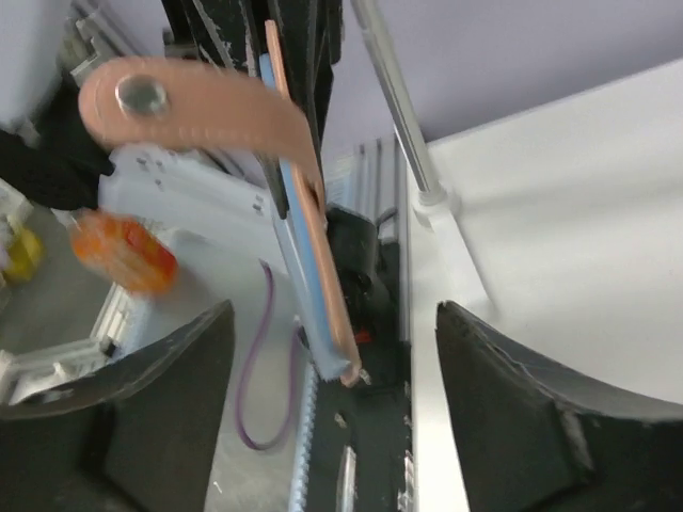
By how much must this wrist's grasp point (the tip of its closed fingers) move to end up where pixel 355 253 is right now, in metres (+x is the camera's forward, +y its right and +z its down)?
(0.294, 0.016, -0.020)

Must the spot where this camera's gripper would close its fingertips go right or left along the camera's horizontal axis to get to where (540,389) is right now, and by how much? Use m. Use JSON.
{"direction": "right", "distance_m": 0.036}

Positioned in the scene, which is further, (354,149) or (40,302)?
(40,302)

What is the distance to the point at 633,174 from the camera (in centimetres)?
49.9

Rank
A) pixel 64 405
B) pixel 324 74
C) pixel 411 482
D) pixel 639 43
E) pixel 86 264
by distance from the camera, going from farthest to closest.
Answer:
1. pixel 86 264
2. pixel 639 43
3. pixel 411 482
4. pixel 324 74
5. pixel 64 405

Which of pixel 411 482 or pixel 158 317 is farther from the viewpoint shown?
pixel 158 317

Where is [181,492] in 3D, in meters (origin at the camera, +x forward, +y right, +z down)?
(0.099, -0.035, 0.051)

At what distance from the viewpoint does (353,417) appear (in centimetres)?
48.4

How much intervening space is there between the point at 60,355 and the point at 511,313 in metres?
0.723

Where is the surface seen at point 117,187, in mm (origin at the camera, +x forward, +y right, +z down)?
(380, -185, -57)

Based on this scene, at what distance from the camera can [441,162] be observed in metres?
0.651

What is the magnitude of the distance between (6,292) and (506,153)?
346.5cm

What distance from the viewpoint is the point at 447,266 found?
519 millimetres

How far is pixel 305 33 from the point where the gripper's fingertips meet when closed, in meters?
0.091

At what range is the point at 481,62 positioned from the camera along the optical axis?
0.619 metres

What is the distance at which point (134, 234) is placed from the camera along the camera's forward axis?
0.722 meters

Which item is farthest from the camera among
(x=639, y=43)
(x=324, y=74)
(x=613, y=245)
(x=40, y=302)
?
(x=40, y=302)

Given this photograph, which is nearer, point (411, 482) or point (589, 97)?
point (411, 482)

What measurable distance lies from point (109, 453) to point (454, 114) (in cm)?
69.5

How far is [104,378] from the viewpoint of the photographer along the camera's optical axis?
0.279 ft

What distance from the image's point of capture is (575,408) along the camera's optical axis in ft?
0.218

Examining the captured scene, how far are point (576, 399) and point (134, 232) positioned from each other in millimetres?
747

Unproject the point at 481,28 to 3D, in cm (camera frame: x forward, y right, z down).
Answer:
(58.5, 17.8, -28.9)

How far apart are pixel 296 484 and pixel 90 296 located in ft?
7.820

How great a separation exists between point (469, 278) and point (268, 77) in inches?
15.44

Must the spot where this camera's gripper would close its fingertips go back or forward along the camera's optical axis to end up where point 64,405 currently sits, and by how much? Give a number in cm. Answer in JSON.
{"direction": "back", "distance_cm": 8.2}

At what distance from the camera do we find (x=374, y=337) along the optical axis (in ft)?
1.704
